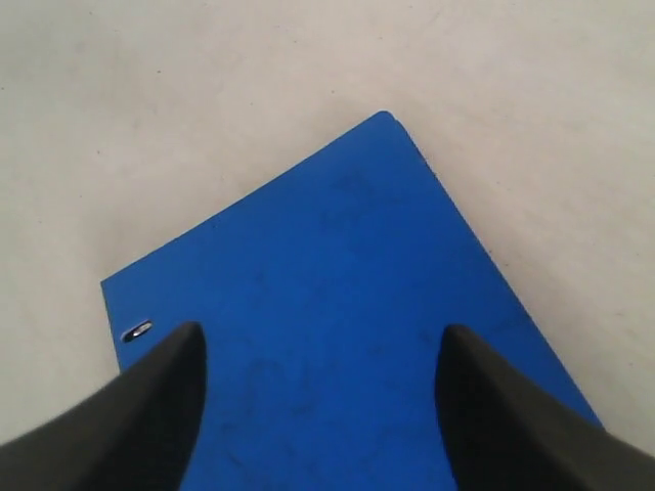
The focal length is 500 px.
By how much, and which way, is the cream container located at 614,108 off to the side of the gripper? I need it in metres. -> cream container not found
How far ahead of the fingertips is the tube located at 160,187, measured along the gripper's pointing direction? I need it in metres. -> no tube in view
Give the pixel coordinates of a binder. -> 338,285
